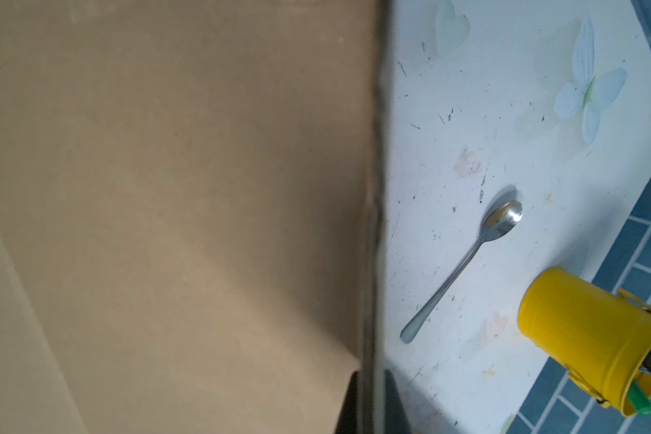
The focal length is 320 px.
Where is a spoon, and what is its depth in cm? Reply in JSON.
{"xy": [502, 220], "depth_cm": 30.5}
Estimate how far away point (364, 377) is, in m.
0.088
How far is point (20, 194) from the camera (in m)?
0.112
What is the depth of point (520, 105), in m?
0.289
